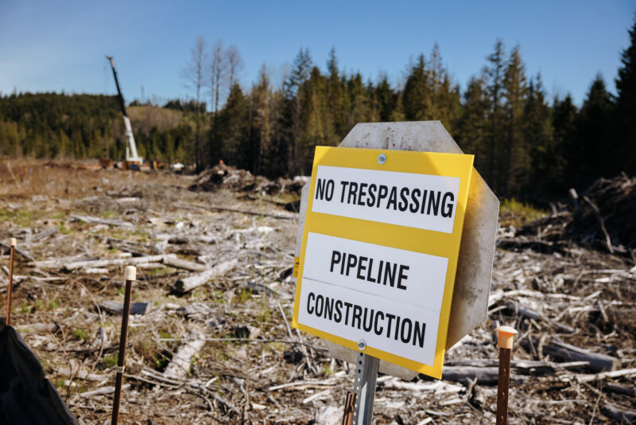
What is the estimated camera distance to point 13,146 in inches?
3110

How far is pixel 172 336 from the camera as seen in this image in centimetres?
450

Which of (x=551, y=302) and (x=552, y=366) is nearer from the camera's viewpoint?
(x=552, y=366)

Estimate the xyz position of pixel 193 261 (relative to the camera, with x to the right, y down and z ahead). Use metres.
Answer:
(-2.68, 1.05, 7.99)

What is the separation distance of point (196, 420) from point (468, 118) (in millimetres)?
40658

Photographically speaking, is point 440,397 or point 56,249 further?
point 56,249

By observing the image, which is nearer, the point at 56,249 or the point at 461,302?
the point at 461,302

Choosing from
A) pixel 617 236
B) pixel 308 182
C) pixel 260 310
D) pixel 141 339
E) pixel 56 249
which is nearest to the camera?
pixel 308 182

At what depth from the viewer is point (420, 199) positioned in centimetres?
155

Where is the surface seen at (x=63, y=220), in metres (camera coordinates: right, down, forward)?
(-7.46, 0.24, 10.88)

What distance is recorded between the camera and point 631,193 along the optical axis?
10477 millimetres

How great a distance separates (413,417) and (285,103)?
44703mm

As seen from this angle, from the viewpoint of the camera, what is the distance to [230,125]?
44.7 metres

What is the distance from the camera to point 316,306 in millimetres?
1808

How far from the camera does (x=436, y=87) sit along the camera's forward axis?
44.4 metres

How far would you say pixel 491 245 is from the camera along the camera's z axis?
1.42m

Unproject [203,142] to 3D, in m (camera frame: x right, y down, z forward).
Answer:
(-14.44, -8.90, 47.00)

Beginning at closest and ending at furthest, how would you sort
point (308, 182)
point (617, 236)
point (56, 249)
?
point (308, 182) → point (56, 249) → point (617, 236)

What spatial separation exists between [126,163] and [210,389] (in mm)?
35856

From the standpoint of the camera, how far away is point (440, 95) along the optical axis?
148 feet

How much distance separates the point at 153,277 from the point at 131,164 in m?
32.2

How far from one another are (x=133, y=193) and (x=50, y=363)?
558 inches

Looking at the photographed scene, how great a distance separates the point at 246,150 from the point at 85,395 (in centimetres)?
4397
